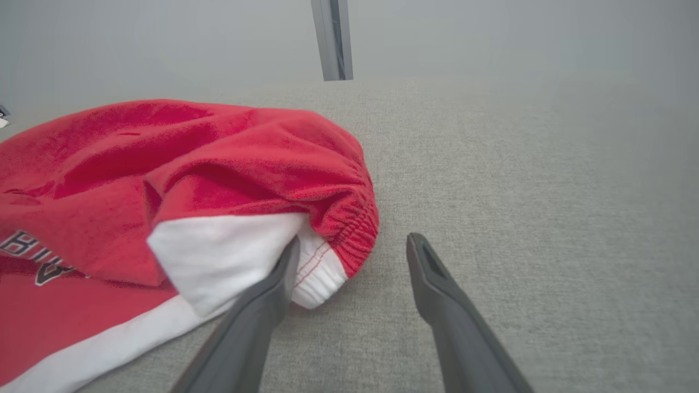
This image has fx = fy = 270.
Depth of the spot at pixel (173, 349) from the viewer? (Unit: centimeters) 11.7
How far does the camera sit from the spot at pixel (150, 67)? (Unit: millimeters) 629
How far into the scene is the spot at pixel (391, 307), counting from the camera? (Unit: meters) 0.120
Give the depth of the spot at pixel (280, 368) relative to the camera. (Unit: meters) 0.109
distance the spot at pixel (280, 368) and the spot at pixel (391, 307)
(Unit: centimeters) 5.2
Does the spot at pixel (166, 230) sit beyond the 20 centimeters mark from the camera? No
